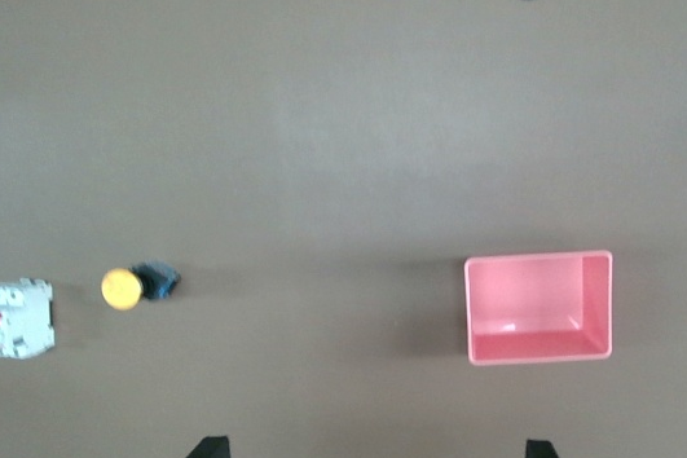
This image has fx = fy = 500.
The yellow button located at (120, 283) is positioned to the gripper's left.
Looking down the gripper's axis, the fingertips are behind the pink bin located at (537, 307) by 15.6 in.
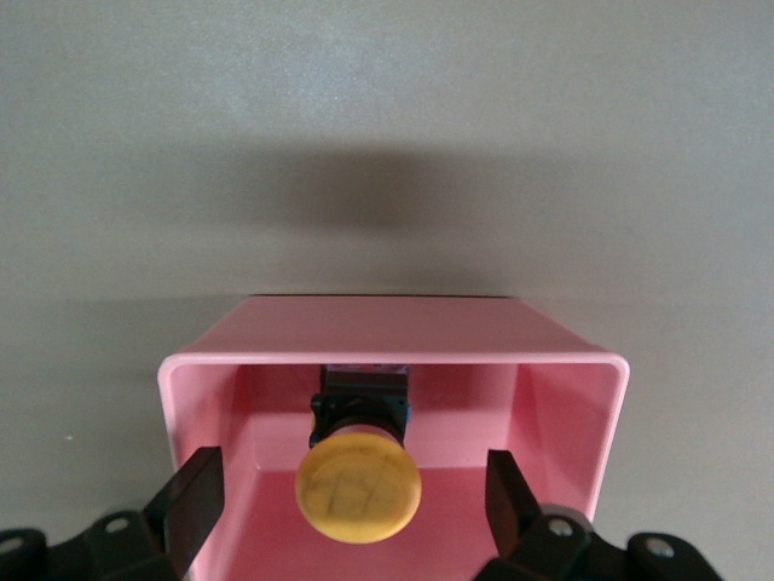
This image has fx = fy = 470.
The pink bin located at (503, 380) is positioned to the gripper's right.
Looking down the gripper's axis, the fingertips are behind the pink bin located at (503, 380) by 2.3 in.
